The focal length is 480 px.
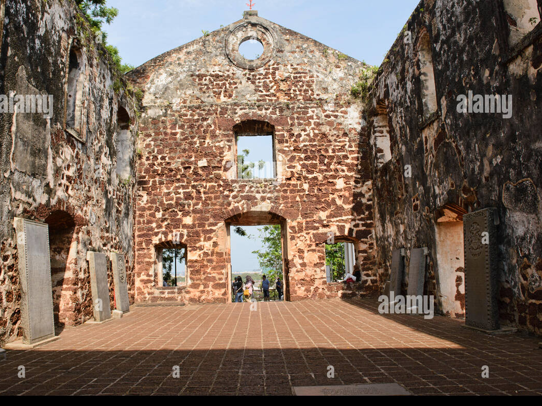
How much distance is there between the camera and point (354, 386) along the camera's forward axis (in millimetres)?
3820

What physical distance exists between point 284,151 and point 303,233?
230 centimetres

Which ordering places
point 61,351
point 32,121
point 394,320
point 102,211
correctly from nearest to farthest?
point 61,351
point 32,121
point 394,320
point 102,211

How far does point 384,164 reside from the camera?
38.9 feet

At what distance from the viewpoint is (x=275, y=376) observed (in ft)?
13.9

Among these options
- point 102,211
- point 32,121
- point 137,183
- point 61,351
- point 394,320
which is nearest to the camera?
point 61,351

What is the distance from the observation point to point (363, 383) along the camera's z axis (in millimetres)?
3933

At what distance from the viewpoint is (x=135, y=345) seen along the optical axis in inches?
239

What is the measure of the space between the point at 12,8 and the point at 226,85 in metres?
7.42

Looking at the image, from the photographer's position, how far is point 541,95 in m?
5.65

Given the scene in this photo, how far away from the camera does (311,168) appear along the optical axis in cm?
1300

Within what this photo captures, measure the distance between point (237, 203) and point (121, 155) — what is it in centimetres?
327

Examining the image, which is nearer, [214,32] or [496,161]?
[496,161]

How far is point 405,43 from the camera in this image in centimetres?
1003

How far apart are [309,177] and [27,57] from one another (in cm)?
783

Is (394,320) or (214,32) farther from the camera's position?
(214,32)

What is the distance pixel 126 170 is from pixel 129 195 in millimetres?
652

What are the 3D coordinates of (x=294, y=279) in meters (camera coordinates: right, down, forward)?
(0.62, 2.00, 12.47)

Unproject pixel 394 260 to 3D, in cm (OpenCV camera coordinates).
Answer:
(278, 130, 1083)

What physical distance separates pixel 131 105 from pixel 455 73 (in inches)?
323

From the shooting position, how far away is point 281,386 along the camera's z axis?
3.88m
